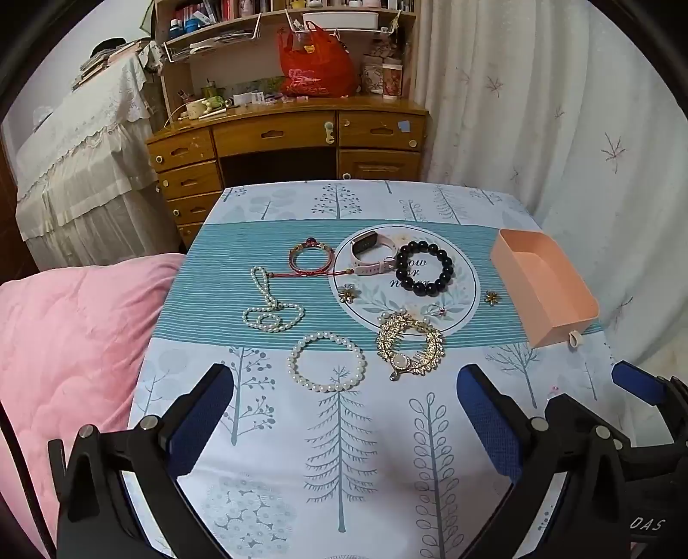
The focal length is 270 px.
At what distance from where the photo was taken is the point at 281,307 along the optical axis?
0.300 m

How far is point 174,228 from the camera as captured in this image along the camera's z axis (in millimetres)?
1178

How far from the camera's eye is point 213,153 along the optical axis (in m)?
0.873

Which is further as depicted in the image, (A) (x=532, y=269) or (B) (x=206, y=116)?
(B) (x=206, y=116)

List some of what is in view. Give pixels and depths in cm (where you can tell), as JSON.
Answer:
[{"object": "wooden desk", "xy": [284, 138], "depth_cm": 86.3}, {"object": "empty pink drawer box", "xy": [555, 288], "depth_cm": 31.6}, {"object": "gold hair comb", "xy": [409, 346], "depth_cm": 26.9}, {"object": "white pearl bracelet", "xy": [327, 362]}, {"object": "pearl necklace", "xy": [269, 308]}, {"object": "red bag", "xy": [314, 65], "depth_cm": 73.1}]

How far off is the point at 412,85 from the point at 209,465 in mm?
1348

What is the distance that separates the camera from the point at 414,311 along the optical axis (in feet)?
0.977

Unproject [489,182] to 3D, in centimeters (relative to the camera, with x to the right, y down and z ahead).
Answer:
(42.6, -31.8, 63.6)

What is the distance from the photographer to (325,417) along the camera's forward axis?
0.222 m

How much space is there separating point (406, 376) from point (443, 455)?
0.088m

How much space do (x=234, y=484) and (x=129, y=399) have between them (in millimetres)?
350

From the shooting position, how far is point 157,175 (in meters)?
0.891

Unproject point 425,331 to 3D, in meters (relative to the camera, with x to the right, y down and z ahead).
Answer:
(0.091, 0.043, 0.276)

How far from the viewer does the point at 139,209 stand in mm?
925

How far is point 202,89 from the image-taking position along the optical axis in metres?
0.952

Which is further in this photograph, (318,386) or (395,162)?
(395,162)

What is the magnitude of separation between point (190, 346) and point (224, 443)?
0.120 meters

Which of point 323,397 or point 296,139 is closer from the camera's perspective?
point 323,397
